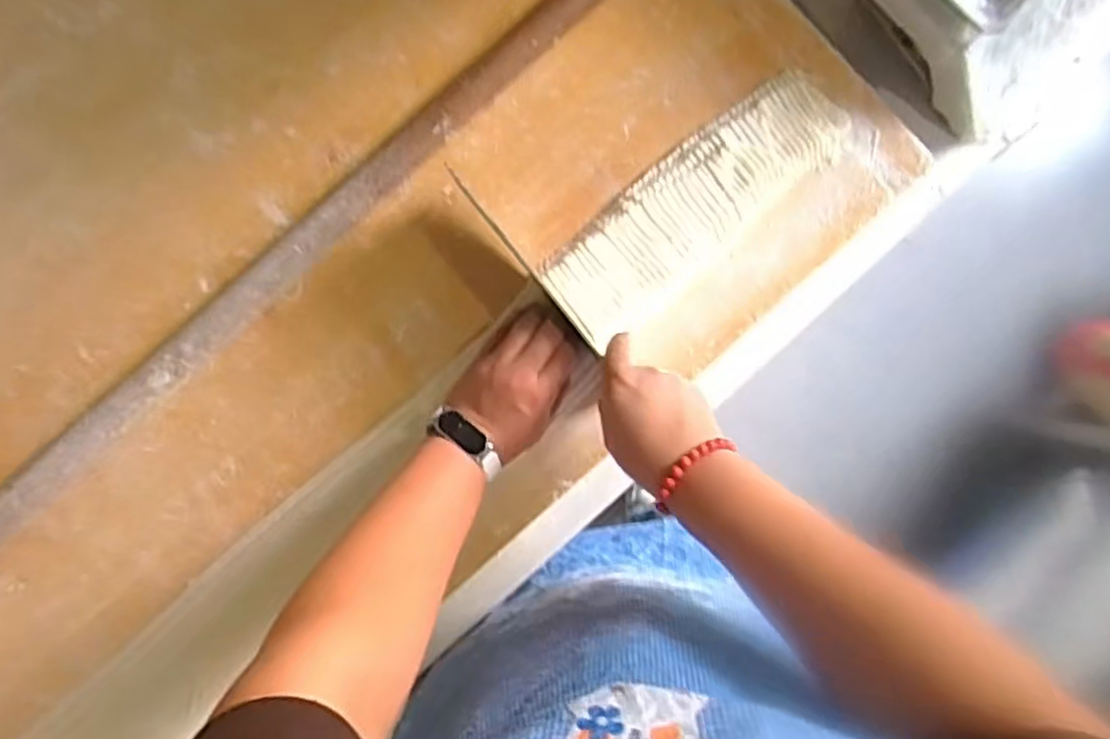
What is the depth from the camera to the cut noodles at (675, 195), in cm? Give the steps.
Opposite edges: (563, 316), (826, 95)
Actual size across the view ≈ 29.3 cm
Size in pixels = √((826 − 563)² + (316 − 95)²) = 344 px
Focal length ≈ 690 px
Distance = focal length × actual size ÷ size in pixels = 690 × 29.3 ÷ 344 = 58.8 cm
